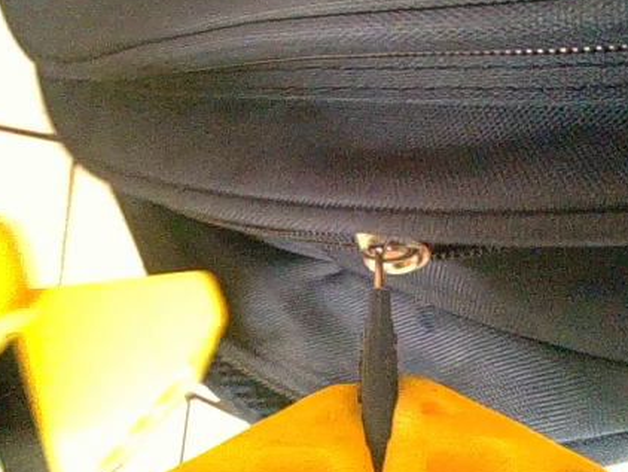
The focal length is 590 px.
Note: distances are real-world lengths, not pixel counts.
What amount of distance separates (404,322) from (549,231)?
0.057 meters

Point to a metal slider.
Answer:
(393, 256)

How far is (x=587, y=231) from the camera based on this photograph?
10.3cm

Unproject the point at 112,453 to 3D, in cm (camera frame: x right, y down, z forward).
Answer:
(-5.3, 5.8, 16.4)

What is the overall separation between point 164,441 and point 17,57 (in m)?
0.226

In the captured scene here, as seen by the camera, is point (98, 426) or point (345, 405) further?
point (98, 426)

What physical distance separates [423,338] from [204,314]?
0.058m

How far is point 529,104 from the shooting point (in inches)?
4.32

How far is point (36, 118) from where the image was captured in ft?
1.085

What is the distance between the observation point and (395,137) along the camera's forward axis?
123 mm

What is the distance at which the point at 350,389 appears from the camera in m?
0.089

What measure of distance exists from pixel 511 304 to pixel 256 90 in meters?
0.079

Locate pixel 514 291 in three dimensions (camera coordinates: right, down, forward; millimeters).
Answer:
(46, 13, 132)

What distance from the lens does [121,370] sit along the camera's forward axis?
162 mm

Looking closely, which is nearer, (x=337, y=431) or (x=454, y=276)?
(x=337, y=431)

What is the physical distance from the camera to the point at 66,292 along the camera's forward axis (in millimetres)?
168

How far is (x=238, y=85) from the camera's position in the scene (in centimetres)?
14.6
